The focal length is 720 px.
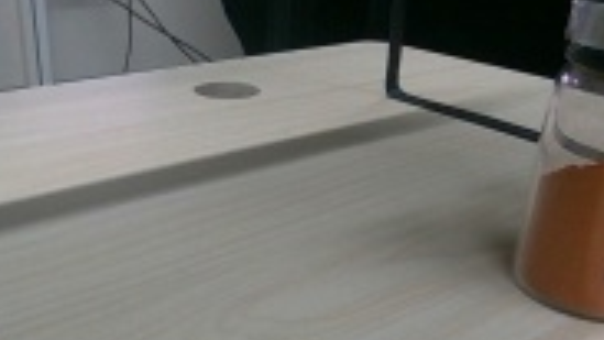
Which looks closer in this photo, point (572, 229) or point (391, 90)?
point (572, 229)

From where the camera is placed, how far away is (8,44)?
1.64 m

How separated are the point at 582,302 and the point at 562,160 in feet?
0.15

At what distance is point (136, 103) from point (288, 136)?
0.376ft

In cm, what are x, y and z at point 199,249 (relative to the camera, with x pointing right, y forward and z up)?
(-4.0, 27.3, -3.1)

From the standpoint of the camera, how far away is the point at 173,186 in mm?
333

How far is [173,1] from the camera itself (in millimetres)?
1862

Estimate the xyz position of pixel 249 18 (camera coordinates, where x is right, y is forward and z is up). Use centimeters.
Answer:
(-12.1, 164.6, 33.3)

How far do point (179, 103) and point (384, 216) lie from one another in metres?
0.21

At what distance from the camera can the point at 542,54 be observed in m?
1.13

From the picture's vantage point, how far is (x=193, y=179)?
0.34m

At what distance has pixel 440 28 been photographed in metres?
1.28

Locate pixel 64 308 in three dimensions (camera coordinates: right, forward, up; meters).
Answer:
(-0.077, 0.226, -0.045)

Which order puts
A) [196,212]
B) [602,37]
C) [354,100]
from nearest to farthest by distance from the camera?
1. [602,37]
2. [196,212]
3. [354,100]

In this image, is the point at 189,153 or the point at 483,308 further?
the point at 189,153

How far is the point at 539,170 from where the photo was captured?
249 mm

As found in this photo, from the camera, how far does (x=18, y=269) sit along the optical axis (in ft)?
0.82

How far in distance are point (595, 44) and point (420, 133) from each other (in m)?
0.22

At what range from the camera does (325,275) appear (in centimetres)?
26.0

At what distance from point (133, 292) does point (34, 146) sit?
0.17 meters

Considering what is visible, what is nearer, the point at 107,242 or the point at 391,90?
the point at 107,242

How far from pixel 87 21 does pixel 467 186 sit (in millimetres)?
1552

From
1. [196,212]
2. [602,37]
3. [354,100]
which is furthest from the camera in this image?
[354,100]
